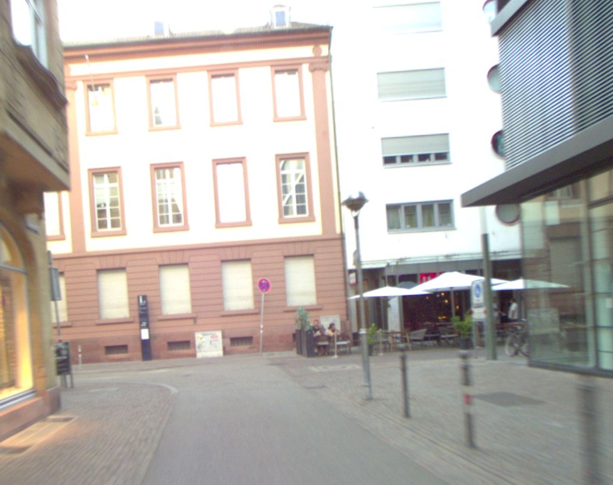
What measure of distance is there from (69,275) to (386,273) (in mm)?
13711

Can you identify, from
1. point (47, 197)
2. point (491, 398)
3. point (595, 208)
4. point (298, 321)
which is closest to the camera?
point (47, 197)

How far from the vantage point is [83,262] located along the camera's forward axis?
2178 centimetres

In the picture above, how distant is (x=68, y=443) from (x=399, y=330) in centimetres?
1848

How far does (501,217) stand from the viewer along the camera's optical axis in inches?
1010

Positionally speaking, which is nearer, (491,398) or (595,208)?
(491,398)

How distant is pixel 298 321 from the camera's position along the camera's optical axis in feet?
67.8

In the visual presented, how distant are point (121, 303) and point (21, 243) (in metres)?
14.5

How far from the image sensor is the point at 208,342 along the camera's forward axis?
21.9 metres

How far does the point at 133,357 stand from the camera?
21587 millimetres

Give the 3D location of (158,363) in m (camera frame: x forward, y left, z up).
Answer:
(21.08, 6.26, -4.97)

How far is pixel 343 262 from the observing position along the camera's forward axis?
2374cm

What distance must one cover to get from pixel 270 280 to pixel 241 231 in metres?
2.45

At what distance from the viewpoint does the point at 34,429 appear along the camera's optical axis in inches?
297

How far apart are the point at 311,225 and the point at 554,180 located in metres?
13.1

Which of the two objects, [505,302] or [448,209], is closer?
[448,209]

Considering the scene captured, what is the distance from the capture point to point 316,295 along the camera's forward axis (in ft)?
77.3

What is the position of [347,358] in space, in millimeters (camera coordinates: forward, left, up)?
(19294, -1313, -4187)

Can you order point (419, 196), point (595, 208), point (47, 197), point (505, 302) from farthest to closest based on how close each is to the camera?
point (505, 302) → point (419, 196) → point (595, 208) → point (47, 197)

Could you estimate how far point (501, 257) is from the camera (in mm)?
24914

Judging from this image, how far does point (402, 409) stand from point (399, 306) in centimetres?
1493

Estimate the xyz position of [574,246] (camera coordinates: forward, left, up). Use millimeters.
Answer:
(25810, -11118, -404)

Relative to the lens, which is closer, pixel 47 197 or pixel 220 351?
pixel 47 197
